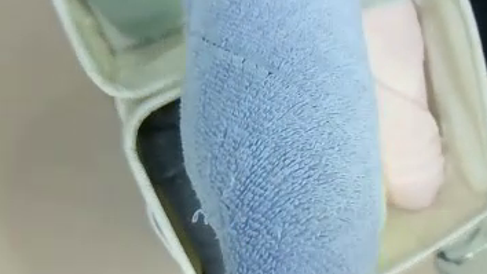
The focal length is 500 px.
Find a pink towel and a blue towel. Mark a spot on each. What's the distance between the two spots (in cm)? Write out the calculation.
Pink towel: pixel (413, 159), depth ≈ 46.0 cm
Blue towel: pixel (278, 94), depth ≈ 12.0 cm
Offset in the image plane ≈ 13.5 cm
Depth offset = 46.0 − 12.0 = 34.0 cm
Straight-line distance = √(offset in the image plane² + depth offset²) = √(13.5² + 34.0²) = 36.6 cm
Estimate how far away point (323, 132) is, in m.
0.115
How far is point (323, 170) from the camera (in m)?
0.111
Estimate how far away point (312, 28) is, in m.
0.128
